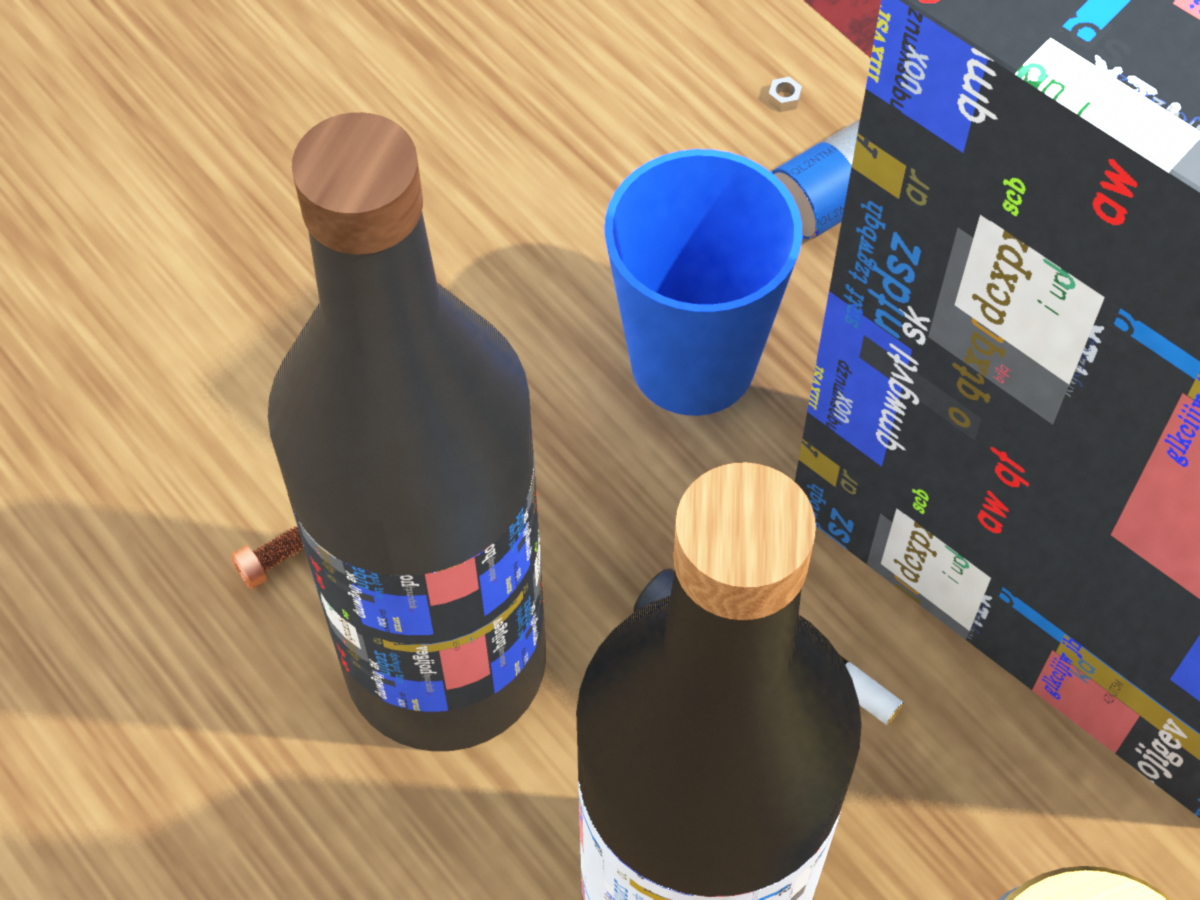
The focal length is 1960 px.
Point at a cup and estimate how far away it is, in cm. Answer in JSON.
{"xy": [700, 256], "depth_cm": 77.4}
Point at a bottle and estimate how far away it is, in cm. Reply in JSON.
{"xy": [718, 713], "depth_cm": 47.2}
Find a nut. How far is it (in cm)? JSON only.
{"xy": [784, 87], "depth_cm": 85.8}
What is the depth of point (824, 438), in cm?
70.2
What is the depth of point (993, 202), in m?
0.54
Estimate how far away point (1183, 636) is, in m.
0.62
